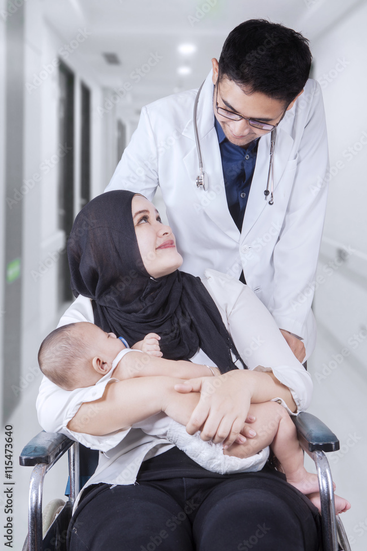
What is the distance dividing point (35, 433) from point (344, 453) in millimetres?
1861

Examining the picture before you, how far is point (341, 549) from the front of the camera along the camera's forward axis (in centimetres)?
117

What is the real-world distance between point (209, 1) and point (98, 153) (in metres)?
3.63

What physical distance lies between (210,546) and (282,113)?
1.15 meters

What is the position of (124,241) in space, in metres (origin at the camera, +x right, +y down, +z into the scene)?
(-0.17, -0.09, 1.37)

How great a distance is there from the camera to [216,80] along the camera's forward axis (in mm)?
1586

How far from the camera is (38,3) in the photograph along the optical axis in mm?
4029

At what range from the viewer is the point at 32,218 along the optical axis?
403cm

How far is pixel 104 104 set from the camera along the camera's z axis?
8312mm

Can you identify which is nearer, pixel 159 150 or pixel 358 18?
pixel 159 150

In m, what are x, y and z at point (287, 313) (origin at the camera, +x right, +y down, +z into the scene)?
(0.36, 0.13, 1.70)

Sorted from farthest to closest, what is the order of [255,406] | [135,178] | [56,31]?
[56,31] > [135,178] > [255,406]

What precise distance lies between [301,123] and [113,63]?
224 inches

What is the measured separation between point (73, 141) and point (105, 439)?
18.0ft

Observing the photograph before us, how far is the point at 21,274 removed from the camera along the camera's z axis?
12.1ft

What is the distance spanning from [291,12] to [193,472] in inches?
184

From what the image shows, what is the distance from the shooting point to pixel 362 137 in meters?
4.03

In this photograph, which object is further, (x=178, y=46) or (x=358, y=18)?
(x=178, y=46)

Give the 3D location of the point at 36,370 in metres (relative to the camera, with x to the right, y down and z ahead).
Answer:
(-1.19, 0.76, 3.92)

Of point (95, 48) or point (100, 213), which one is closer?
point (100, 213)

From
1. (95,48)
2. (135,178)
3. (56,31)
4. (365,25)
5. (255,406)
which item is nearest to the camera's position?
(255,406)

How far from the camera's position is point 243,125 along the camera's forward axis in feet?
4.72

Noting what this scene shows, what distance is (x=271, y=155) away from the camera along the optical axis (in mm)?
1748
